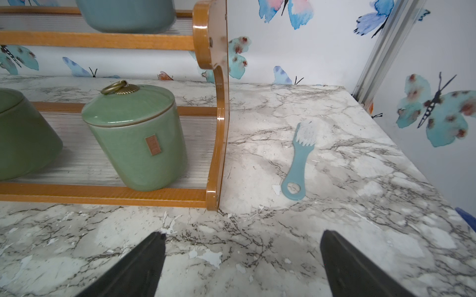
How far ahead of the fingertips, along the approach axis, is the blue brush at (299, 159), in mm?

157 millimeters

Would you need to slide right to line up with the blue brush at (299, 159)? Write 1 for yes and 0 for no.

1

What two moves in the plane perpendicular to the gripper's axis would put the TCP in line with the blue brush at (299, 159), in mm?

right by 85 millimeters / down by 40 millimeters

